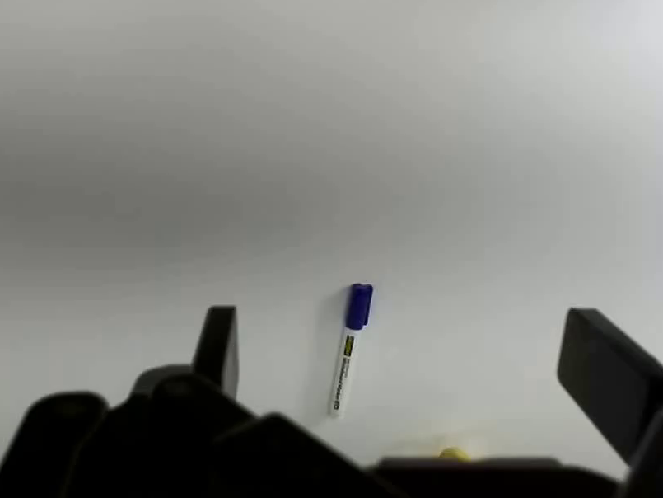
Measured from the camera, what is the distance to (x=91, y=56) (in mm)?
398

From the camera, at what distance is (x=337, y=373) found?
1.768 feet

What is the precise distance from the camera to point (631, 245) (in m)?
0.573

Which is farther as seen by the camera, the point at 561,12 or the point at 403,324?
the point at 403,324

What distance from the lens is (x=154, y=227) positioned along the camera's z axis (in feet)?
1.483

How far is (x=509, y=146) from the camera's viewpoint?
0.503 metres

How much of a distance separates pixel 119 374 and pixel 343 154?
0.256 meters

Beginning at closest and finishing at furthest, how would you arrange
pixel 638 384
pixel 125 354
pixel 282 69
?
pixel 638 384, pixel 282 69, pixel 125 354

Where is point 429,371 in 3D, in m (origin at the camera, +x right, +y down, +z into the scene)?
(0.090, 0.114, 0.568)

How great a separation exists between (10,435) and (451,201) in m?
0.415

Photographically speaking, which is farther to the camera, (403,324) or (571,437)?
(571,437)

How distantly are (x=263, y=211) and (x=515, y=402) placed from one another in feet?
1.076

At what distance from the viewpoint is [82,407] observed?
10.4 cm

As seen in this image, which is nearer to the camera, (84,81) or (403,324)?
(84,81)

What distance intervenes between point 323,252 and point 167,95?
173 millimetres

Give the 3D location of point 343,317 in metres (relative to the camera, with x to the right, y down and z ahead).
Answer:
(0.009, 0.060, 0.523)

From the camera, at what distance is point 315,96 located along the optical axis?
0.447m

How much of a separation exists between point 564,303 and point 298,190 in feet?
0.924

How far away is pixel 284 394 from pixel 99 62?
0.313 m

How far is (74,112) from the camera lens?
40.8 cm

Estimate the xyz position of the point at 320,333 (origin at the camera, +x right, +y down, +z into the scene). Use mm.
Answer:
(-10, 73, 524)

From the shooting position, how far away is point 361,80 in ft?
1.483

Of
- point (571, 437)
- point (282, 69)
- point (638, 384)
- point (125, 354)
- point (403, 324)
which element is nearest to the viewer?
point (638, 384)
